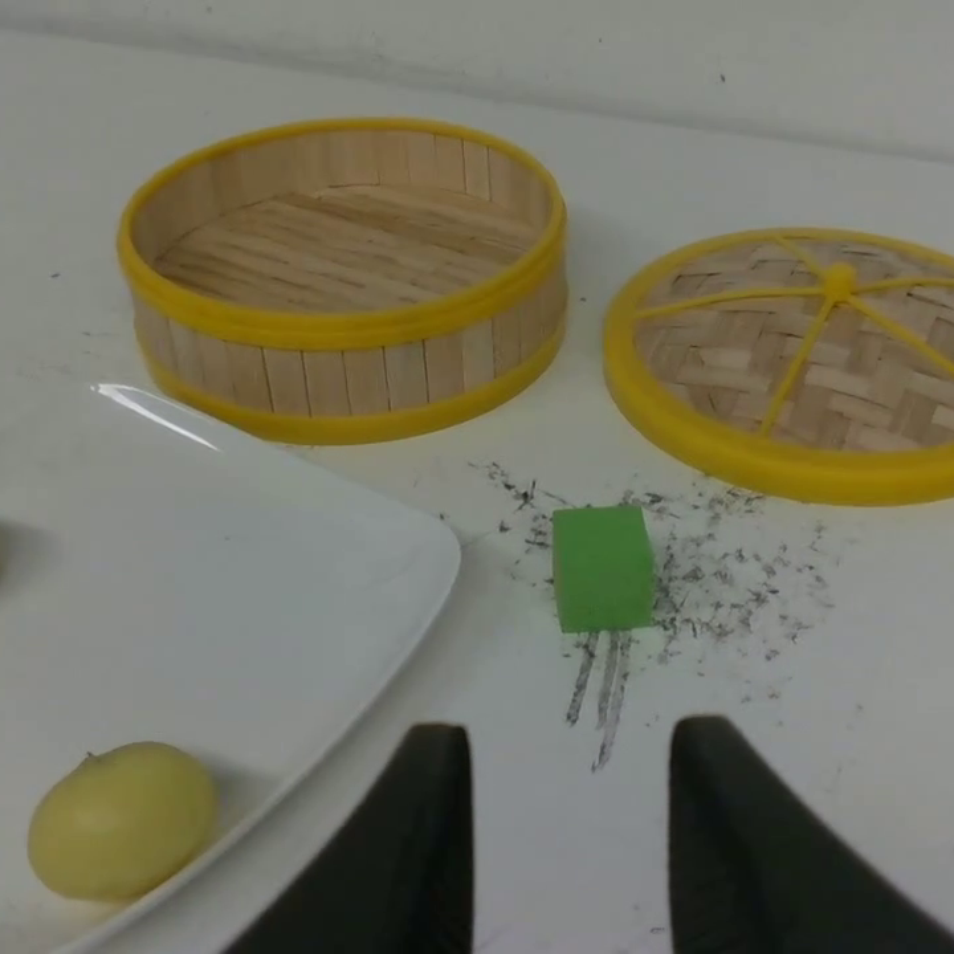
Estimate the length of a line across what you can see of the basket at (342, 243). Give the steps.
Actual size ≈ 20.2 cm
Edges: (132, 290), (563, 272)
Apparent size = sqrt((563 - 132)^2 + (290 - 272)^2) = 431 px
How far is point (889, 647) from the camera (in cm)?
45.4
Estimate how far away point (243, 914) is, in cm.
36.9
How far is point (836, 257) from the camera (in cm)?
61.3
